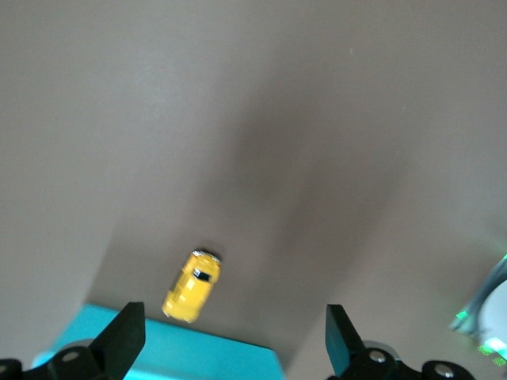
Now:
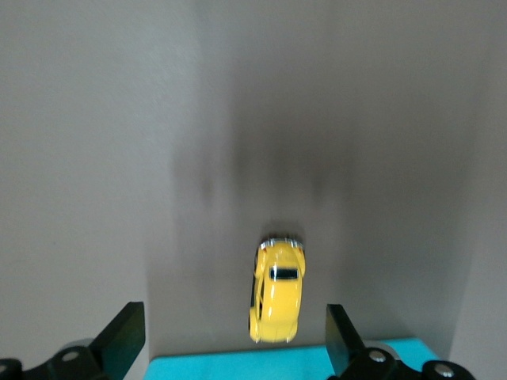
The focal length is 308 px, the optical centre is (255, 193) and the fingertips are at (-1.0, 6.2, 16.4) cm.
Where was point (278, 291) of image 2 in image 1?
[195, 286]
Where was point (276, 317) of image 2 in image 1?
[187, 302]
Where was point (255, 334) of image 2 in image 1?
[168, 310]
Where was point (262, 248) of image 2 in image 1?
[194, 254]
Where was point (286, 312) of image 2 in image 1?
[195, 301]
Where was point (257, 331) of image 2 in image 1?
[170, 308]
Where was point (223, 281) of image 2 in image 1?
[158, 266]
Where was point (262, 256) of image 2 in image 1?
[192, 259]
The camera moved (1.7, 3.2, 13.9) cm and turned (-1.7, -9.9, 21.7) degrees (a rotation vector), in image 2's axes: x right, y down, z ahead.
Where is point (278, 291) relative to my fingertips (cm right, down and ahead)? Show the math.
In image 1: (195, 286)
Lens distortion: small, but there's too little parallax to triangulate reliably
Estimated depth ≈ 26.7 cm
Right of the camera = (x - centre x) · depth / focal length = (278 - 255) · 26.7 / 308 = 2.0 cm
Down from the camera = (y - centre y) · depth / focal length = (291 - 193) · 26.7 / 308 = 8.5 cm
From the fingertips = (right, down, depth) - fingertips = (2.0, 8.5, 26.7) - (-1.0, 6.2, 16.4) = (3.0, 2.3, 10.3) cm
Between the fingers? no
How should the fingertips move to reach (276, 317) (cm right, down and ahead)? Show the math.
In image 1: (187, 302)
Lens distortion: small, but there's too little parallax to triangulate reliably
Estimated depth ≈ 27.5 cm
Right of the camera = (x - centre x) · depth / focal length = (276 - 255) · 27.5 / 308 = 1.9 cm
Down from the camera = (y - centre y) · depth / focal length = (317 - 193) · 27.5 / 308 = 11.1 cm
From the fingertips = (right, down, depth) - fingertips = (1.9, 11.1, 27.5) - (-1.0, 6.2, 16.4) = (2.9, 4.9, 11.1) cm
Between the fingers? no
